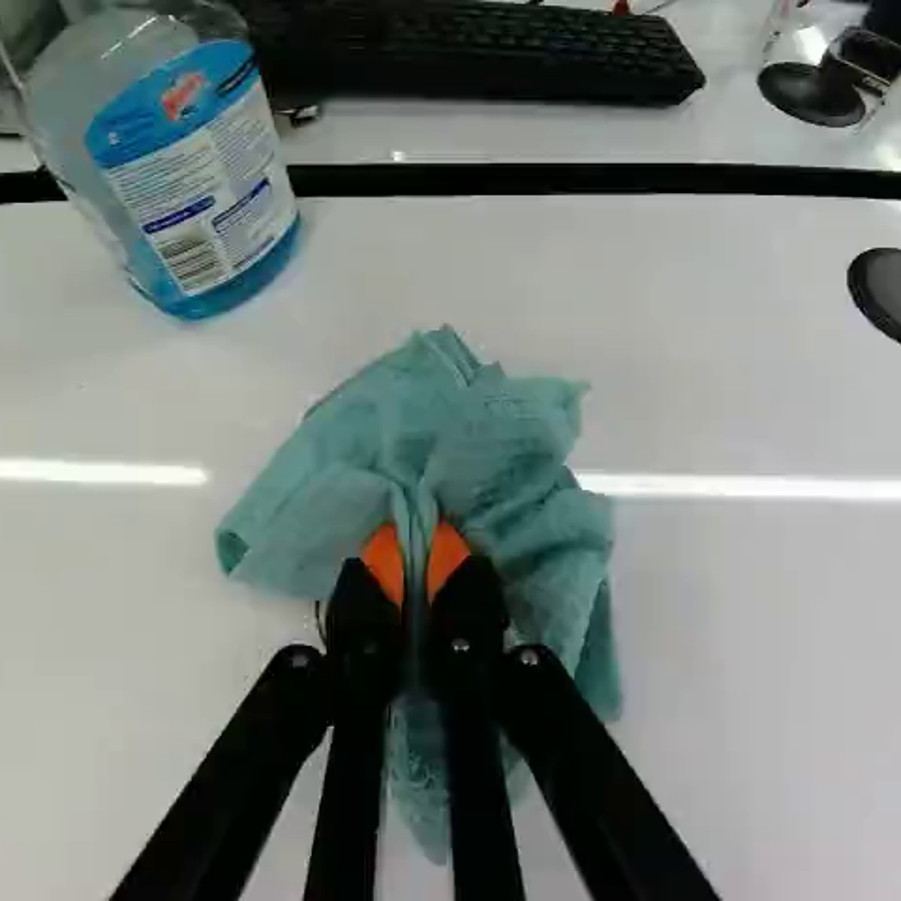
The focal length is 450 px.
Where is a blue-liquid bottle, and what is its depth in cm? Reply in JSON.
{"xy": [137, 102], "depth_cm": 17.8}
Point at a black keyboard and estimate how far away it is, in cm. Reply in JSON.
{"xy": [321, 47], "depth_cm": 32.7}
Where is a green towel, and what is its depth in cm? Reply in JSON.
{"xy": [428, 436], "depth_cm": 15.4}
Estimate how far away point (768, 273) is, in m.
0.289
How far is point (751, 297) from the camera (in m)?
0.282
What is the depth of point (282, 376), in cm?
25.9
